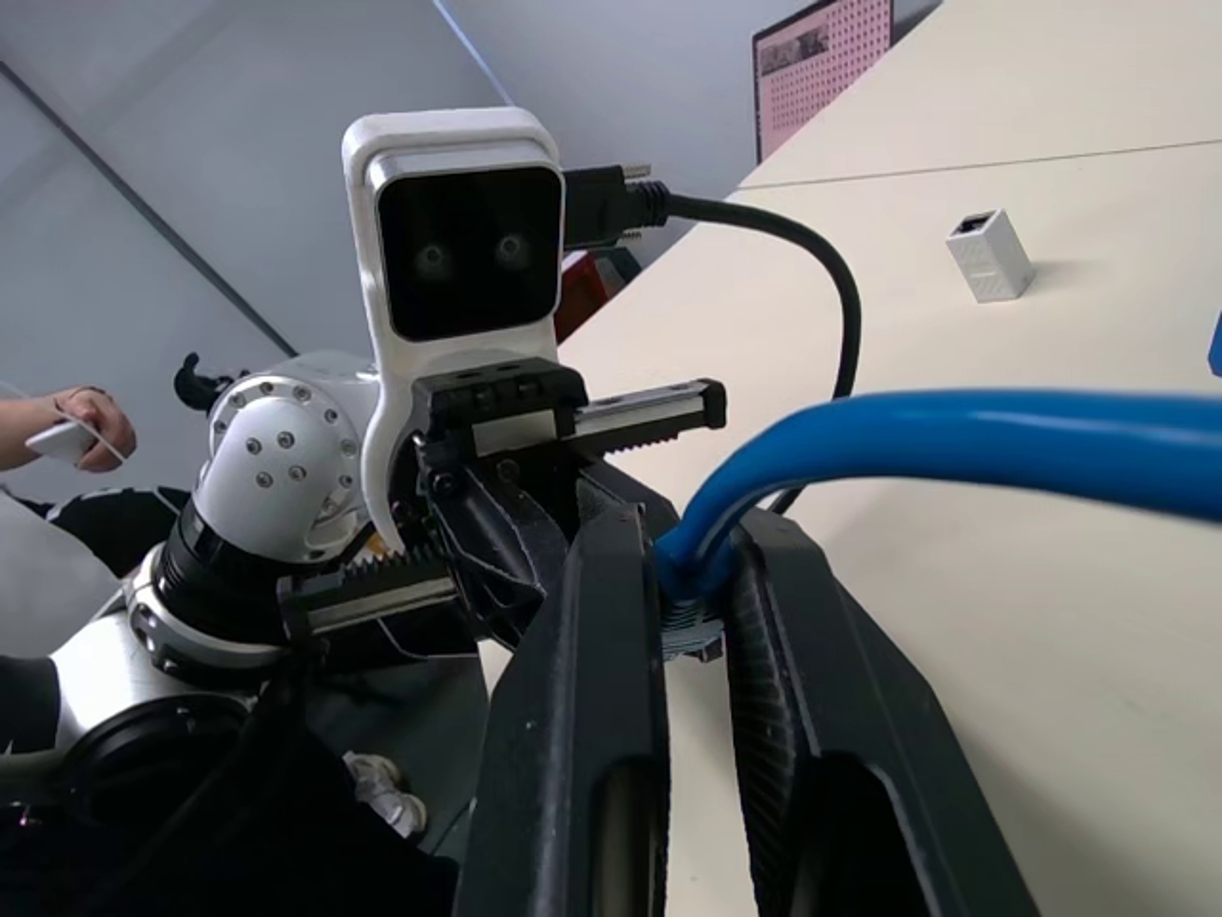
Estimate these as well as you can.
Compute the depth of the small white block in camera coordinates. Give it in cm. Use a full sentence.
=> The small white block is at a depth of 30 cm.
Looking at this picture, how long is the small white block? Give it in cm. Use a full sentence.
=> The object referred to as the small white block is roughly 4 cm long.
